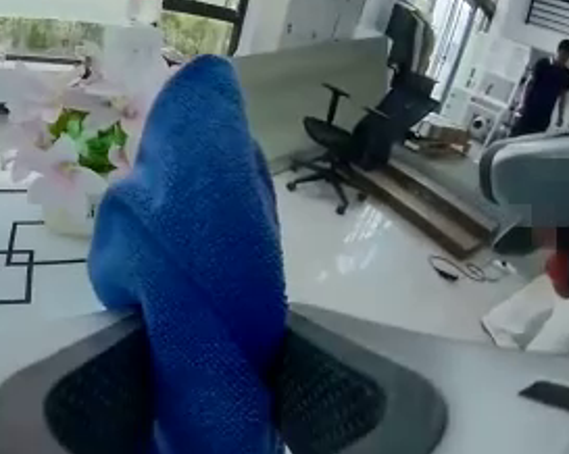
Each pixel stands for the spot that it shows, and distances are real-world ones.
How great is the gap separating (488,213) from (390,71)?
1.94m

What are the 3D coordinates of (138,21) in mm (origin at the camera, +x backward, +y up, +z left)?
(-1744, 1445, 999)

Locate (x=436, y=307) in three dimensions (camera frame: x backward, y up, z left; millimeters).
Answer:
(-1806, -468, -857)

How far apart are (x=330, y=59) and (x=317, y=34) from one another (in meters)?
0.26

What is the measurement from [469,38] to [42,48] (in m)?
7.37

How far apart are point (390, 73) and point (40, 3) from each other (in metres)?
3.73

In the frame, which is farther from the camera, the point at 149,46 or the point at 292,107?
the point at 292,107

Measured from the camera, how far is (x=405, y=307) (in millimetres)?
1715

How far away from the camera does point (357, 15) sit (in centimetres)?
265.8

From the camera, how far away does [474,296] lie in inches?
78.64

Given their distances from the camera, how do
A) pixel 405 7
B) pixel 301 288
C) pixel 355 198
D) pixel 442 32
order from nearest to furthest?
1. pixel 301 288
2. pixel 355 198
3. pixel 405 7
4. pixel 442 32

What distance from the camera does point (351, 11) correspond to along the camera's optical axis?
8.488 feet

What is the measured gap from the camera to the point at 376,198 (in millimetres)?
2643

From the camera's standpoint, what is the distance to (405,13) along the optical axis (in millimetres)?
3153

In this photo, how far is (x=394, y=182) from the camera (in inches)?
109.21

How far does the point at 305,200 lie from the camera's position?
87.87 inches

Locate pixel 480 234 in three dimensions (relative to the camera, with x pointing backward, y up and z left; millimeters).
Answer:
(-2427, -109, -1533)

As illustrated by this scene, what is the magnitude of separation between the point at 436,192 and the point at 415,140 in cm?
97.4

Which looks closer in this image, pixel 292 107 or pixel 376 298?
pixel 376 298

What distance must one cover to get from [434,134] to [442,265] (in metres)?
1.88

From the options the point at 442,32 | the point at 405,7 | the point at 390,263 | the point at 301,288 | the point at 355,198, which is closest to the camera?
the point at 301,288

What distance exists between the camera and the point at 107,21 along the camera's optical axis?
2.03m

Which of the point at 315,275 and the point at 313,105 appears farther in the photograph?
the point at 313,105
